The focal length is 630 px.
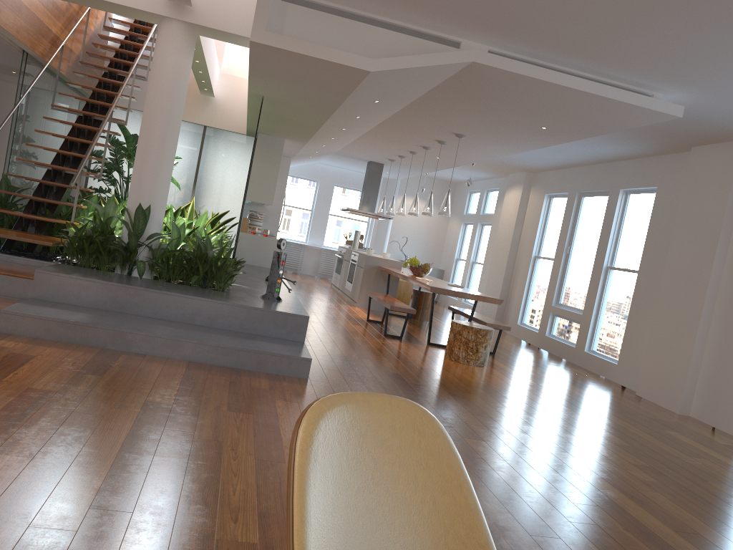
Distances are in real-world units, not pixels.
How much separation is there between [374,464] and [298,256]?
13.3 m

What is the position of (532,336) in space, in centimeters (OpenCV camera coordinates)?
(252, 93, 967)

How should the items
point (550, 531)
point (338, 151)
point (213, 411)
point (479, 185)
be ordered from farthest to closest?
point (479, 185) > point (338, 151) > point (213, 411) > point (550, 531)

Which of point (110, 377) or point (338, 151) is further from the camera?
point (338, 151)

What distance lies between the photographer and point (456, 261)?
13.7m

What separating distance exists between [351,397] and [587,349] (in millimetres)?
7429

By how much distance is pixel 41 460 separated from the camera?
8.04 ft

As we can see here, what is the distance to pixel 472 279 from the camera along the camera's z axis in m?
12.7

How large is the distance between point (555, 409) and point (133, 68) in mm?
5649

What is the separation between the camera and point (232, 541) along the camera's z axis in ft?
6.98

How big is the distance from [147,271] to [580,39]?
3.92 meters

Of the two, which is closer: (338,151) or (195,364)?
(195,364)

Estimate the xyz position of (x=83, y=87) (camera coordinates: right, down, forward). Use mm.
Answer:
(-3300, -2182, 7400)

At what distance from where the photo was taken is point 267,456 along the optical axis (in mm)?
2952

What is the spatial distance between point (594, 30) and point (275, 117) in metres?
4.19

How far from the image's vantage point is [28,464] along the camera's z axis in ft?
7.85

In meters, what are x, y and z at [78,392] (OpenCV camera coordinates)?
(-1.50, 0.61, 3.31)

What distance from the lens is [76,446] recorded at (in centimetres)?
264

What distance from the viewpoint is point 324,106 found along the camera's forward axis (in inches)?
244

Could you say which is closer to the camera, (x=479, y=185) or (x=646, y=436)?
(x=646, y=436)

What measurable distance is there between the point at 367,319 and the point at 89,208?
369 cm

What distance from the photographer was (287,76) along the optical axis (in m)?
5.25

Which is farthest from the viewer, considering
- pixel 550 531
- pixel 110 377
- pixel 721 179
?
pixel 721 179
